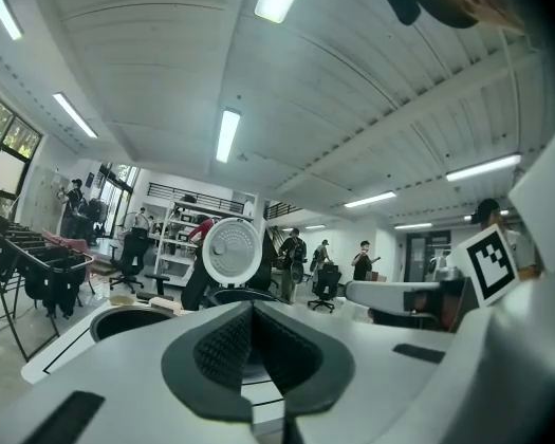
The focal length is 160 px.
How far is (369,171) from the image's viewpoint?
2.92 metres

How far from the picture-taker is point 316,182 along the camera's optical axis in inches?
145.29

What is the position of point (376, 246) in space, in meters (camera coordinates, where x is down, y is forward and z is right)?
(0.757, 4.714, 3.143)

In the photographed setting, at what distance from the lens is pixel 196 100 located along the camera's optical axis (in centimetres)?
160.8

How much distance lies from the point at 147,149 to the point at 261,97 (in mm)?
2779

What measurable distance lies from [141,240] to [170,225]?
3.204 feet

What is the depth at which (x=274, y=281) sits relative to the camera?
275.5 centimetres

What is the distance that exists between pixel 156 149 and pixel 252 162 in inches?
82.09

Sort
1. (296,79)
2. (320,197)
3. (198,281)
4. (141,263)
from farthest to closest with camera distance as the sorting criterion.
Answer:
(320,197) > (141,263) > (296,79) > (198,281)

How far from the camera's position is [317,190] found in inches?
163.91

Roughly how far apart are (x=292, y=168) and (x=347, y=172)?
112.1 cm

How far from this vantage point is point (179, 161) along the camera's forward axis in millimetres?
3111

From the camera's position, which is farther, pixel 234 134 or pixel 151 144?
pixel 151 144

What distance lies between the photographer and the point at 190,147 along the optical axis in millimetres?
2627

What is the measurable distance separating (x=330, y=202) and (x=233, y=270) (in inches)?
184.53

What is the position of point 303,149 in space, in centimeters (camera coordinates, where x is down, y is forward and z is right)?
(-123.1, 261.5, 47.1)

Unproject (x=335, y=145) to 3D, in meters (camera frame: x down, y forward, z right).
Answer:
(-1.210, 2.391, 0.947)

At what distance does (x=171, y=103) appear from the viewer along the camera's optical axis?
1.57 meters

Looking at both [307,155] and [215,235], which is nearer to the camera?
[215,235]

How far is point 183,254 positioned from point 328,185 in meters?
3.72

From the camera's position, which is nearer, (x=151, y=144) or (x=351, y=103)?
(x=351, y=103)

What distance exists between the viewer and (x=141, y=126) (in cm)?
189.5

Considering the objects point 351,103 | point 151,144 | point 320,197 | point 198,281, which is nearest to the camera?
point 198,281
